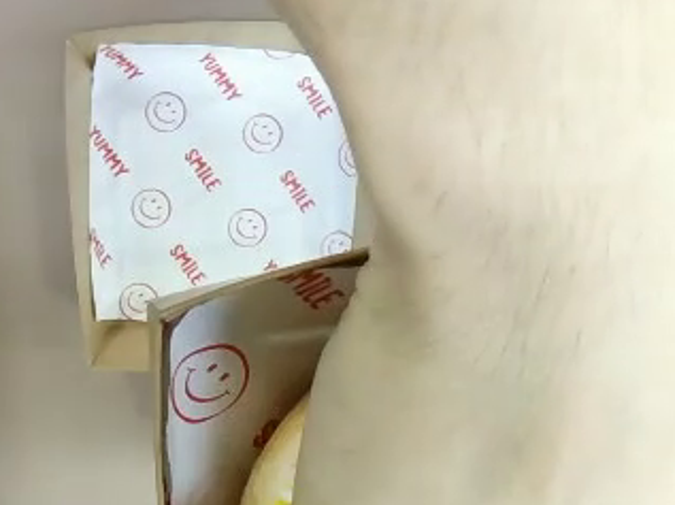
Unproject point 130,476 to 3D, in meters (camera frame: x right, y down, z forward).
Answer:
(-0.101, 0.111, 0.362)

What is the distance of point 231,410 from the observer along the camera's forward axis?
0.149 metres

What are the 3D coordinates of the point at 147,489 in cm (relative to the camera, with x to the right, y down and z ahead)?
(-9.3, 11.8, 36.5)

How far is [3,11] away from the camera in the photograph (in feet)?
1.027

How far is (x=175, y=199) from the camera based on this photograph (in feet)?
1.133

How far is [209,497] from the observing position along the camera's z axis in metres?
0.152

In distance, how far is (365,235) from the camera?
0.370m

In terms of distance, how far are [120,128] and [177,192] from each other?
3.9cm

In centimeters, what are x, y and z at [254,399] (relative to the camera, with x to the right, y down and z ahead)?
(-1.6, 2.9, 15.2)

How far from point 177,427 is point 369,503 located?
40 millimetres

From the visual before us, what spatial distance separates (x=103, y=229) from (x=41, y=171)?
39 millimetres

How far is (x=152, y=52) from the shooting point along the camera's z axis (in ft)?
1.090

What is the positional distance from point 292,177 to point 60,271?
0.379 ft

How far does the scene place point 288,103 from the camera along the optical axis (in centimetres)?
35.1

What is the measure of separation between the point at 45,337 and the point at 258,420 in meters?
0.219

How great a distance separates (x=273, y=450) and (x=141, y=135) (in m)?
0.213

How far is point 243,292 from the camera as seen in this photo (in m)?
0.141

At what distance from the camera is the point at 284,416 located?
0.540 feet
